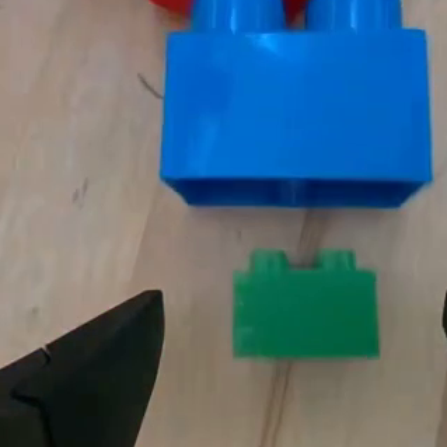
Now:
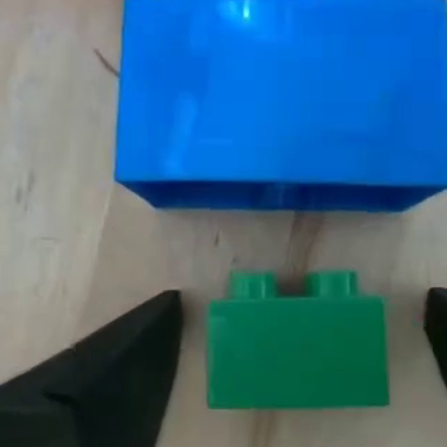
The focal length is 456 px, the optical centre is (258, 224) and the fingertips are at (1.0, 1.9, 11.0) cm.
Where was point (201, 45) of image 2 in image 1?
[229, 70]
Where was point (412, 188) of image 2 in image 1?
[398, 183]
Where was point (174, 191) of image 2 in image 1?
[205, 189]
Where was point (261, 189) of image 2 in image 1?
[276, 188]
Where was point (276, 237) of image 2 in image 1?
[290, 231]
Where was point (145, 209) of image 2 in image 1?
[180, 207]
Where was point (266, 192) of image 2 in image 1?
[281, 191]
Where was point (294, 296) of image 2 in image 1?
[303, 269]
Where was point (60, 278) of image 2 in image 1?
[109, 264]
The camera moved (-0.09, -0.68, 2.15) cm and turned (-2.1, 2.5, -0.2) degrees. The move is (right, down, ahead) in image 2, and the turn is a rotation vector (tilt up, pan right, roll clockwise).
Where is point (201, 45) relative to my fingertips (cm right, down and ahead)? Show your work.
In image 1: (229, 70)
Lens distortion: small
Without the rotation = (229, 70) rotated by (2.1, -2.5, 0.2) degrees = (209, 50)
Shift in x = 209 − 201 = 8 px, too small to triangulate
Depth by eye ≈ 9.0 cm
Right of the camera = (x − centre x) × depth ÷ focal length = (201 − 258) × 9.0 ÷ 456 = -1.1 cm
Down from the camera = (y − centre y) × depth ÷ focal length = (45 − 224) × 9.0 ÷ 456 = -3.5 cm
From the fingertips = (right, down, depth) − fingertips = (-1.1, -3.5, 9.0) − (1.0, 1.9, 11.0) = (-2.1, -5.4, -2.0) cm
Between the fingers? no
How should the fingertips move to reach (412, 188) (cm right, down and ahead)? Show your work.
In image 1: (398, 183)
Lens distortion: small
Without the rotation = (398, 183) rotated by (2.1, -2.5, 0.2) degrees = (377, 167)
Shift in x = 377 − 412 = -35 px
Pixels from centre = 377 − 258 = 119 px
Depth = (focal length × move right − pixels from centre × move ahead) ÷ shift = (456 × (-0.09) − 119 × 2.15) ÷ (-35) = (-41.04 − 255.85) ÷ (-35) = -296.89 ÷ (-35) = 8.5 cm
Right of the camera = (x − centre x) × depth ÷ focal length = (412 − 258) × 8.5 ÷ 456 = 2.9 cm
Down from the camera = (y − centre y) × depth ÷ focal length = (188 − 224) × 8.5 ÷ 456 = -0.7 cm
From the fingertips = (right, down, depth) − fingertips = (2.9, -0.7, 8.5) − (1.0, 1.9, 11.0) = (1.9, -2.6, -2.5) cm
Between the fingers? no
